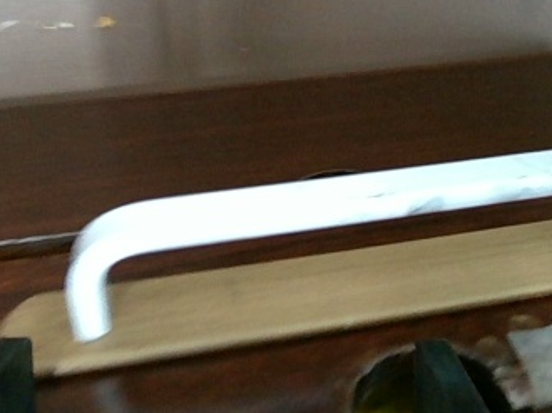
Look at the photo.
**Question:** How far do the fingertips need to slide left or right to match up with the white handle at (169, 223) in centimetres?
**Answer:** left by 1.3 cm

